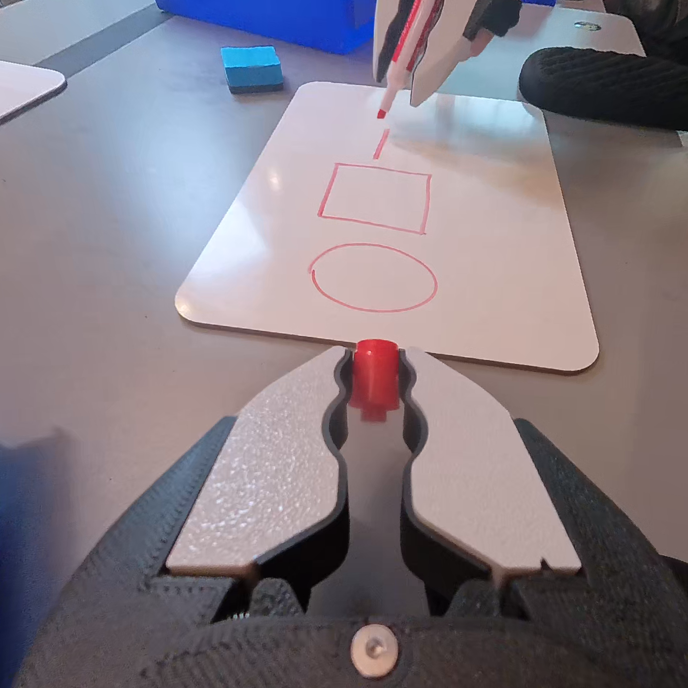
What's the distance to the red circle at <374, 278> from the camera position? Roughly 23.8 cm.
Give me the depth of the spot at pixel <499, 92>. Roughly 41.0 cm.
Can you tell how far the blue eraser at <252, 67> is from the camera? Roughly 39.1 cm.
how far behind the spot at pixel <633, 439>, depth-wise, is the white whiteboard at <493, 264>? Roughly 7.6 cm.
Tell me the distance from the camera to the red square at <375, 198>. Roughly 29.1 cm.
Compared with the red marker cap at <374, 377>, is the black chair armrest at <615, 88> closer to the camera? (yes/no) No.
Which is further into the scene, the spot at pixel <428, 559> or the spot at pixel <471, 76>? The spot at pixel <471, 76>.
